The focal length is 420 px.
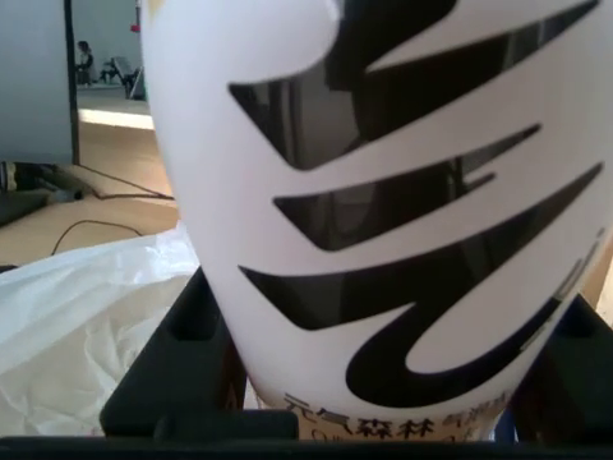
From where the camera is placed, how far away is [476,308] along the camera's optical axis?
0.058 meters

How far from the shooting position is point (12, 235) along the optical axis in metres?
0.628

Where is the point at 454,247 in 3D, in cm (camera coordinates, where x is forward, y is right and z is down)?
(5.2, 1.9, 0.2)

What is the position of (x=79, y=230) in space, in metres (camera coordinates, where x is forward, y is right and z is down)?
(0.640, -0.329, 0.001)

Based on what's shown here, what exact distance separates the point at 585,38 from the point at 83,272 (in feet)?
1.214

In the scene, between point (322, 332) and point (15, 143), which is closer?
point (322, 332)

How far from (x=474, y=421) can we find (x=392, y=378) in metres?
0.023

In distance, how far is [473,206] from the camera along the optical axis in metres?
0.049

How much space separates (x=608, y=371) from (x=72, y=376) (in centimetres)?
37.3

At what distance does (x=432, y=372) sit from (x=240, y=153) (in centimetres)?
4.4

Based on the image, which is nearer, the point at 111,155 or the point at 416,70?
the point at 416,70

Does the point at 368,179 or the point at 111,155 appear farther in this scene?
the point at 111,155

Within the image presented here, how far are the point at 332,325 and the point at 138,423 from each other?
3.4cm

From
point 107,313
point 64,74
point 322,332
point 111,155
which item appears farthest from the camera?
point 111,155

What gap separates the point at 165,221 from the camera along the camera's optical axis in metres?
0.662

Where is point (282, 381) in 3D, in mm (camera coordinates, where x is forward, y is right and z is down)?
(75, -4, 27)

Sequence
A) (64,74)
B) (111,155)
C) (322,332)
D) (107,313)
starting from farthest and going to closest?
1. (111,155)
2. (64,74)
3. (107,313)
4. (322,332)

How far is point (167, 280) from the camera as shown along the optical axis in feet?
1.260

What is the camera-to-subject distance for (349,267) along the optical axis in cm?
5.5

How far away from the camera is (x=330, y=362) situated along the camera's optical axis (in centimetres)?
6.6

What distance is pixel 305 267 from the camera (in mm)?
57

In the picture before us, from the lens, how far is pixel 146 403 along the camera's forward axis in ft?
0.230

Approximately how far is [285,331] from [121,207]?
0.719 m
